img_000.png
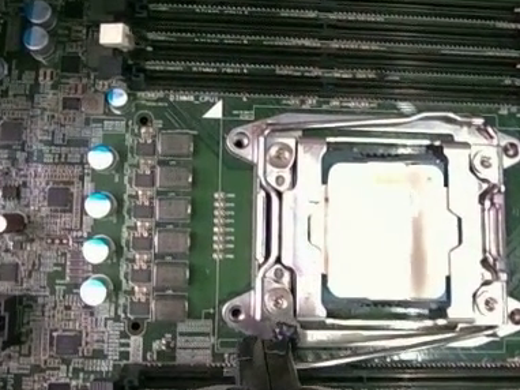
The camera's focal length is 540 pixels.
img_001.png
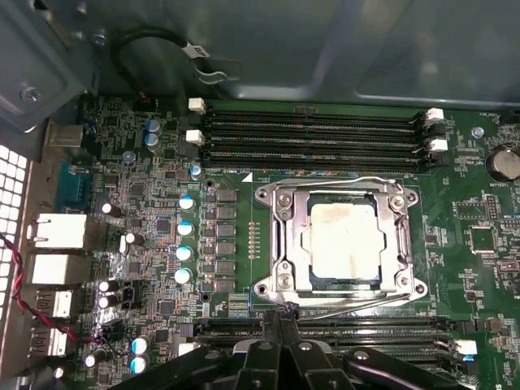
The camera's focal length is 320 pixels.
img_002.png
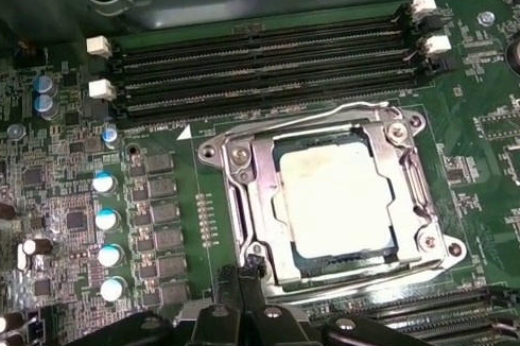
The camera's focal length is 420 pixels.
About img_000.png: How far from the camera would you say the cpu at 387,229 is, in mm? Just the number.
174
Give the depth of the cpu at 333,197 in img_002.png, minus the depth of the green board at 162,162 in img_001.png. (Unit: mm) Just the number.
-27
